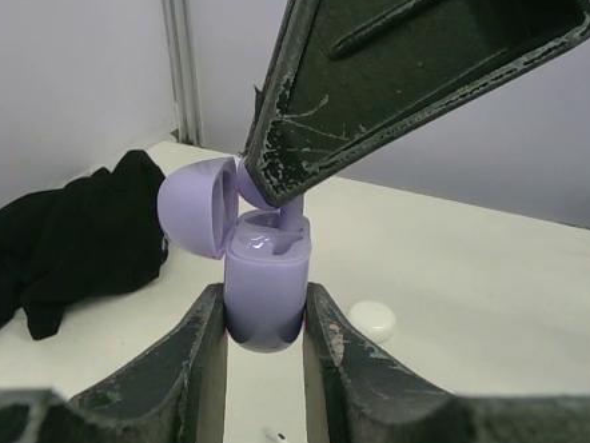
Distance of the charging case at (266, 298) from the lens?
11.8 cm
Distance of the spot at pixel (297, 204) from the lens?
13.0 cm
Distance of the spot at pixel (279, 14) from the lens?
80.7 cm
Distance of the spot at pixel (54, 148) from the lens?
73.2 cm
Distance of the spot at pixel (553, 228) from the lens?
67.7 cm
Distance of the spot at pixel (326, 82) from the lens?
11.8 cm
